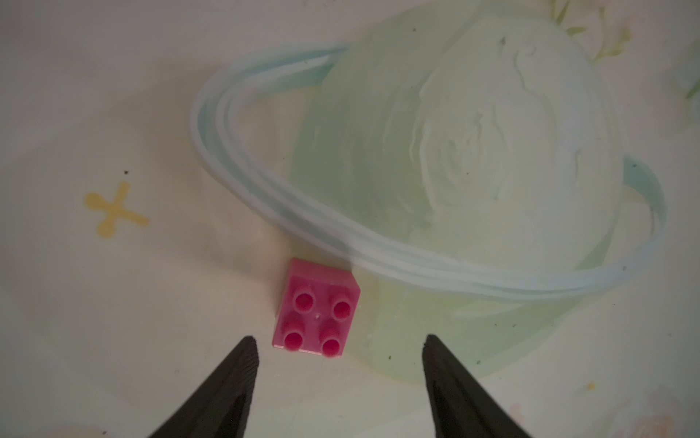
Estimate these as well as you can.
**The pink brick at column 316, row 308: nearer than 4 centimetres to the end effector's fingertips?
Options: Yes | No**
Yes

